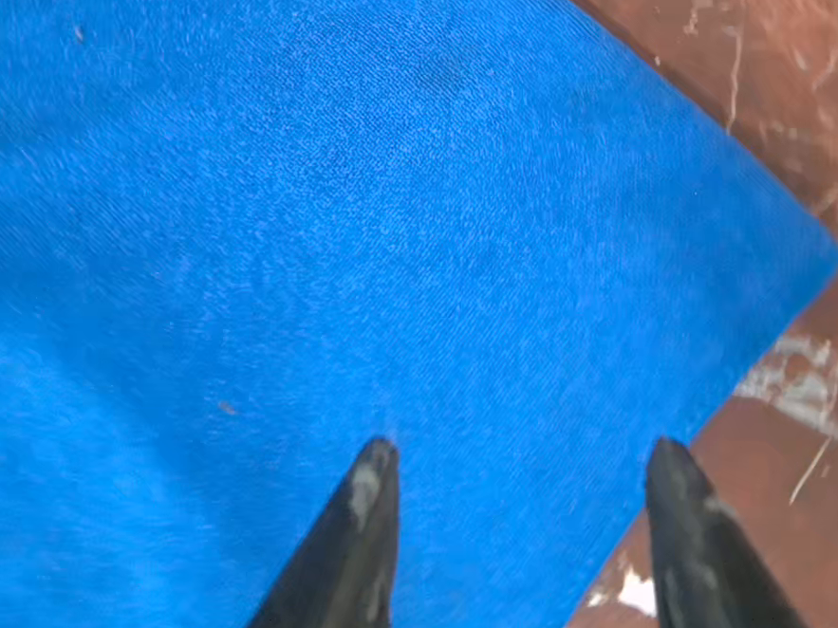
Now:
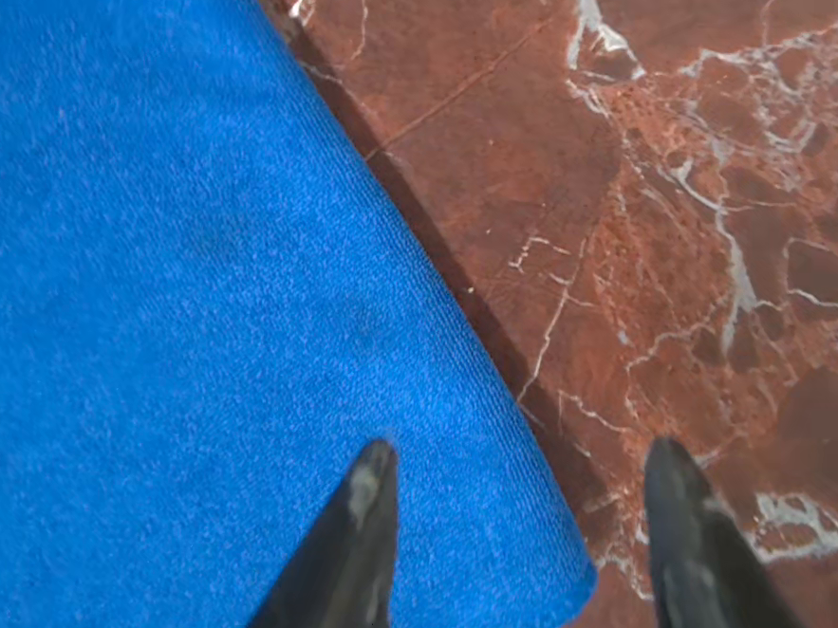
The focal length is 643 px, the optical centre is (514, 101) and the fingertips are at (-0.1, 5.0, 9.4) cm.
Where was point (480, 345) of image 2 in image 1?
[682, 94]
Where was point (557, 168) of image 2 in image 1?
out of view
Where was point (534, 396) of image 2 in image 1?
[738, 131]
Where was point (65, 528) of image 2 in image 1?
[395, 326]
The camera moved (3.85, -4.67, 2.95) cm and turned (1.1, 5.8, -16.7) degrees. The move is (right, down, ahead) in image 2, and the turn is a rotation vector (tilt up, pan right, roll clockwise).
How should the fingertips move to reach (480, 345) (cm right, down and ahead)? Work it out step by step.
Match in image 1: (682, 94)
Lens distortion: small, but non-square pixels can throw off triangulation
Depth by eye ≈ 17.5 cm
Right of the camera ≈ -0.9 cm
Down from the camera ≈ 6.2 cm
From the fingertips = (right, down, depth) - fingertips = (-0.9, 6.2, 17.5) - (-0.1, 5.0, 9.4) = (-0.8, 1.2, 8.1) cm
Would the fingertips close on that exact spot? no
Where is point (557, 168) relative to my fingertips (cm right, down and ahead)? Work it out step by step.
Match in image 1: out of view, so can't triangulate
Depth by eye ≈ 18.6 cm
Right of the camera = (x - centre x) × depth / focal length = (557 - 514) × 18.6 / 643 = 1.2 cm
Down from the camera = (y - centre y) × depth / focal length = (168 - 101) × 18.6 / 643 = 1.9 cm
From the fingertips = (right, down, depth) - fingertips = (1.2, 1.9, 18.6) - (-0.1, 5.0, 9.4) = (1.3, -3.1, 9.2) cm
Would the fingertips close on that exact spot? no
